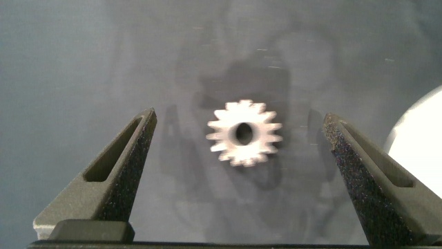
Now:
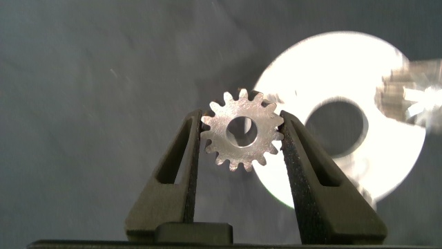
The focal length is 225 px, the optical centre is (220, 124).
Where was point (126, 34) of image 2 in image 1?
[291, 12]
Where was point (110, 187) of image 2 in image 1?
[214, 174]
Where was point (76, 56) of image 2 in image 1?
[227, 22]
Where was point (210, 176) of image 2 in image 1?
[327, 188]
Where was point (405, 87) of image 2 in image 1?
out of view
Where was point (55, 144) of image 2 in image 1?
[170, 113]
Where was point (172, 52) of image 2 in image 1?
[335, 45]
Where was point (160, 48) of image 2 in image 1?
[324, 37]
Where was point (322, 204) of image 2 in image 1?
on the gripper
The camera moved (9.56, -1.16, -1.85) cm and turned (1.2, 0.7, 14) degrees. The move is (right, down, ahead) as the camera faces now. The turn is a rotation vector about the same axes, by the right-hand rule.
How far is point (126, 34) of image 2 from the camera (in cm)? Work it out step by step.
In image 1: (291, 12)
Lens distortion: small
Without the rotation = (291, 12) rotated by (-1.2, -0.7, -14) degrees = (259, 5)
Disparity in x = 259 − 126 = 133 px
Pixels from centre = 259 − 220 = 39 px
Depth = (focal length × move right − pixels from centre × move ahead) / disparity = (225 × 9.56 − 39 × (-1.85)) / 133 = (2151 − (-72.15)) / 133 = 2223.15 / 133 = 16.7 cm
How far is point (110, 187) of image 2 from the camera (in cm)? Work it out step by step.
In image 1: (214, 174)
Lens distortion: small
Without the rotation = (214, 174) rotated by (-1.2, -0.7, -14) degrees = (224, 179)
Disparity in x = 224 − 110 = 114 px
Pixels from centre = 224 − 220 = 4 px
Depth = (focal length × move right − pixels from centre × move ahead) / disparity = (225 × 9.56 − 4 × (-1.85)) / 114 = (2151 − (-7.4)) / 114 = 2158.4 / 114 = 18.9 cm
